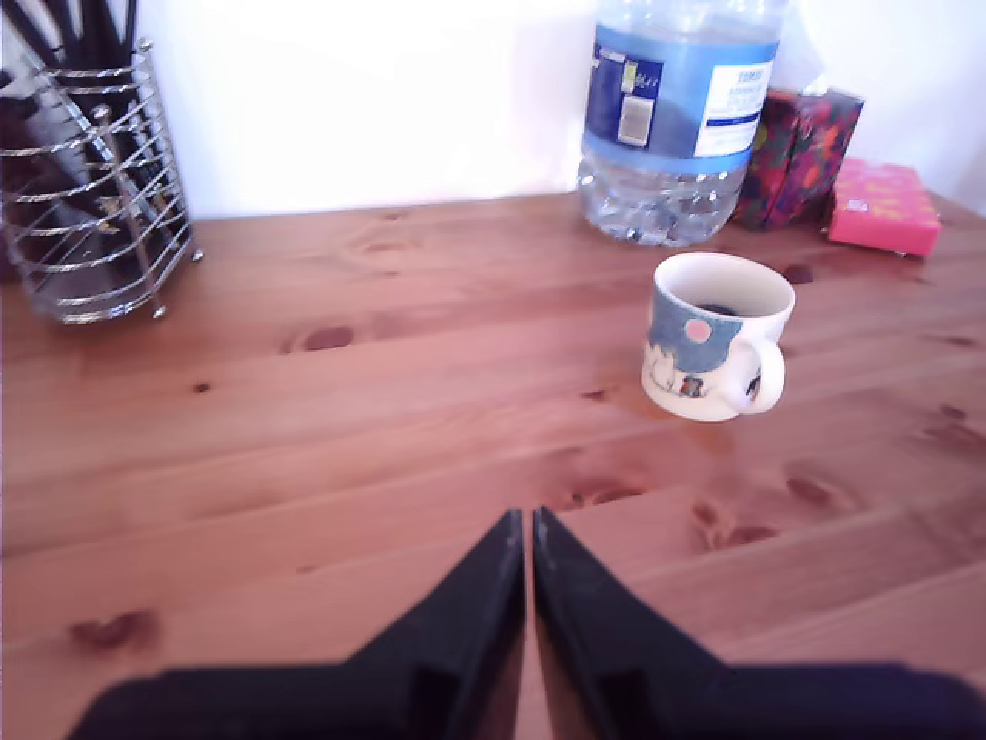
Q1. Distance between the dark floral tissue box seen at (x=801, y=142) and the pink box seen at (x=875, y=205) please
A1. 10.1 centimeters

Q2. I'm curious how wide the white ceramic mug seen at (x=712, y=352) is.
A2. 7.4 centimeters

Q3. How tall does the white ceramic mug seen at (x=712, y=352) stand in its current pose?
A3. 8.0 centimeters

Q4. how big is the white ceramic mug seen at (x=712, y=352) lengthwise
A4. 10.9 centimeters

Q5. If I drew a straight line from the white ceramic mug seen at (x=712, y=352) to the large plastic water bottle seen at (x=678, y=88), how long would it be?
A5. 25.7 centimeters

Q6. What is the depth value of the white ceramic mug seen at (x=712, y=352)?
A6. 40.8 centimeters

